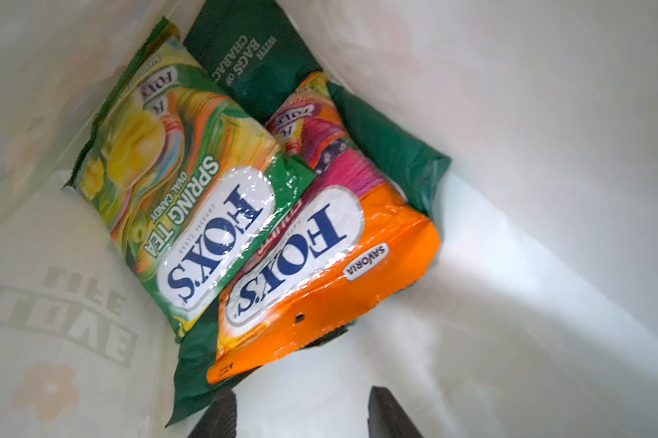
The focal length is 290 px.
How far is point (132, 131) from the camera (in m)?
0.184
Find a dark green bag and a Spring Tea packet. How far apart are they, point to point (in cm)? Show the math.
Dark green bag: at (261, 74), depth ≈ 20.2 cm
Spring Tea packet: at (189, 179), depth ≈ 17.0 cm
Offset in the image plane ≈ 8.4 cm
Depth offset = 20.2 - 17.0 = 3.2 cm
Distance = sqrt(offset in the image plane^2 + depth offset^2) = sqrt(8.4^2 + 3.2^2) = 9.0 cm
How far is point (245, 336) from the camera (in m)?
0.157
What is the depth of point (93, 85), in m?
0.186
